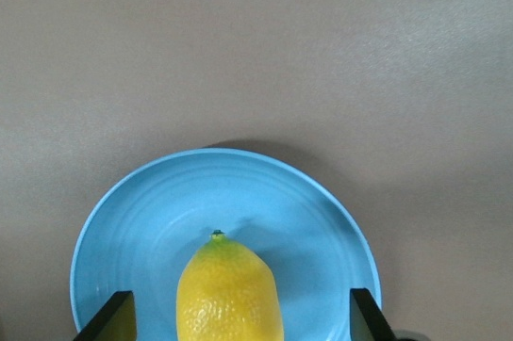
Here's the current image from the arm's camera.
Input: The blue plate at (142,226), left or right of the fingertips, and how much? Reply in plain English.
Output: 71mm left, approximately.
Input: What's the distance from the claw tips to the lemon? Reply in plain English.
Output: The gap is 32mm.
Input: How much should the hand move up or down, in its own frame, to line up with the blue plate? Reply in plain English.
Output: Around 8mm up, I think.
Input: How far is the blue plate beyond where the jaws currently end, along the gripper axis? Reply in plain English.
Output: The blue plate: 80mm.
